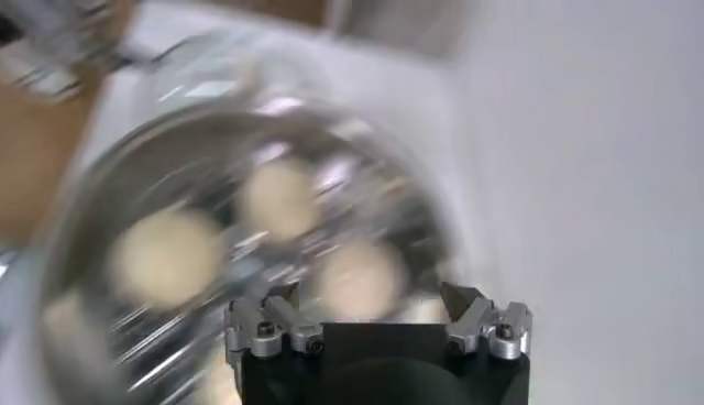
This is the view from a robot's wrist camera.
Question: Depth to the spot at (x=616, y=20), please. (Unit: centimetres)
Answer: 41.5 cm.

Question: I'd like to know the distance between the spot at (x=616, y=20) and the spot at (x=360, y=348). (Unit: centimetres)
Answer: 48.7 cm.

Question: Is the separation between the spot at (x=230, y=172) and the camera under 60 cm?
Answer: Yes.

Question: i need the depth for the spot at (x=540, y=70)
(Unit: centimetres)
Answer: 52.6 cm.

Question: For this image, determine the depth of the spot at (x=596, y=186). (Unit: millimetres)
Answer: 411 mm.

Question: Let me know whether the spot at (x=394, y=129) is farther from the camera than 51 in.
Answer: No.

